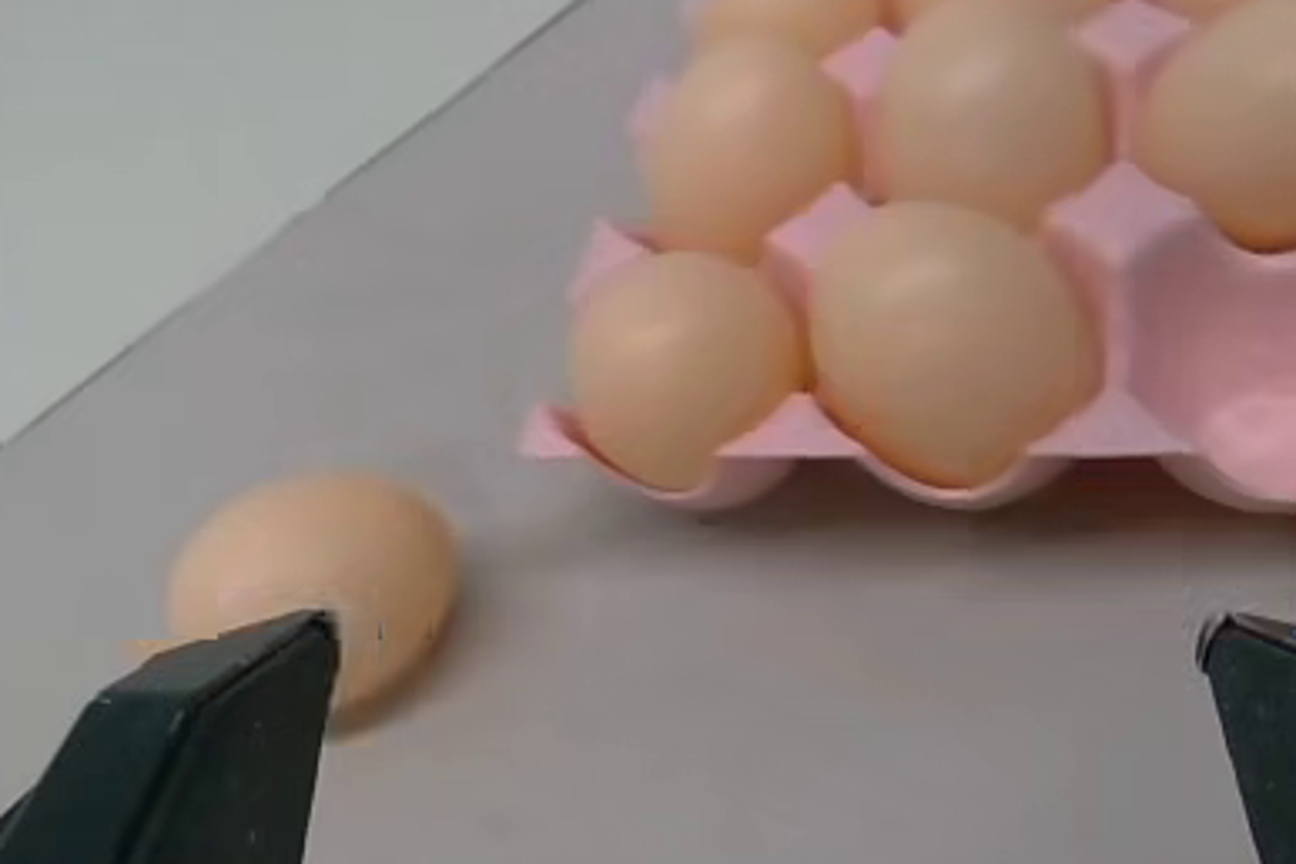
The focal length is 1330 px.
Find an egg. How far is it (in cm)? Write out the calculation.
Position in the image: (313, 577)
Opposite edges: (191, 534), (446, 635)
Apparent span = sqrt((446 - 191)^2 + (635 - 534)^2) = 274 px
Actual span: about 4.3 cm
Distance = focal length * actual span / apparent span = 1330 * 4.3 / 274 = 20.9 cm
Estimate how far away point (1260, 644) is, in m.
0.095
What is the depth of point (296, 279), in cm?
30.7
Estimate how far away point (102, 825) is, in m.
0.067
